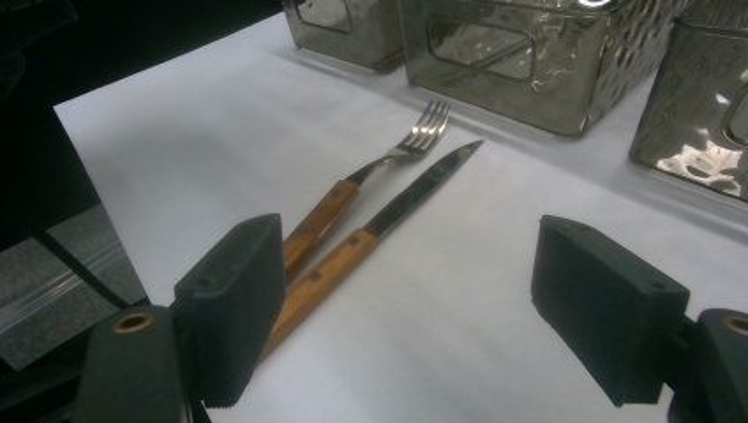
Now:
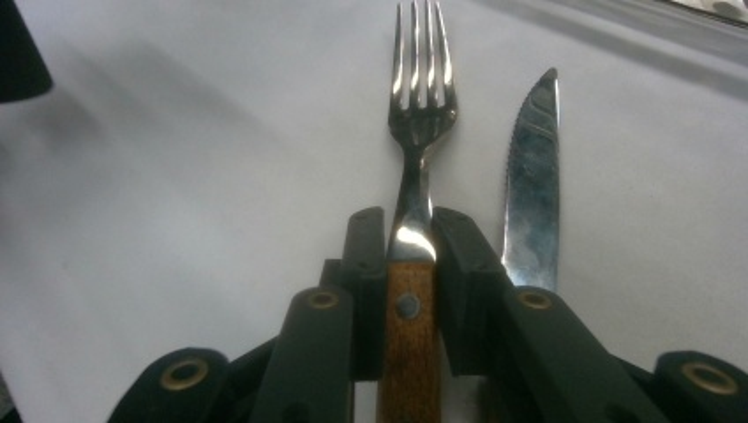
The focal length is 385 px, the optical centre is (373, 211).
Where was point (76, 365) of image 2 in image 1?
[160, 231]
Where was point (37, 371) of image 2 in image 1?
[140, 233]
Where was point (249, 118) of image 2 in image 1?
[273, 142]
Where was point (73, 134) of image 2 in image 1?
[179, 145]
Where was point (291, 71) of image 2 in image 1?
[299, 124]
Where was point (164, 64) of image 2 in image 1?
[235, 119]
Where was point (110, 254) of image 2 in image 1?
[187, 191]
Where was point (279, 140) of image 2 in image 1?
[285, 150]
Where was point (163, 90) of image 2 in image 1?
[231, 129]
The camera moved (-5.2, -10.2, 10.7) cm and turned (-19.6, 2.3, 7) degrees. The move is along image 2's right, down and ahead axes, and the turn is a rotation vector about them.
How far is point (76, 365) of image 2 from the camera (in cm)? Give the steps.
Match in image 1: (160, 231)
Lens distortion: small
With the camera's turn undone = (160, 231) rotated by (19.6, -2.3, -7) degrees = (128, 124)
Parallax in y = 124 - 365 = -241 px
Pixels from centre = 124 - 211 = -87 px
Depth = (focal length * move down - pixels from centre * move ahead) / parallax = (385 * (-10.2) - (-87) * 10.7) / (-241) = (-3927 - (-930.9)) / (-241) = -2996.1 / (-241) = 12.4 cm
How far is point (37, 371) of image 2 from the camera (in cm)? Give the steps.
Match in image 1: (140, 233)
Lens distortion: small
With the camera's turn undone = (140, 233) rotated by (19.6, -2.3, -7) degrees = (108, 129)
Parallax in y = 129 - 371 = -242 px
Pixels from centre = 129 - 211 = -82 px
Depth = (focal length * move down - pixels from centre * move ahead) / parallax = (385 * (-10.2) - (-82) * 10.7) / (-242) = (-3927 - (-877.4)) / (-242) = -3049.6 / (-242) = 12.6 cm
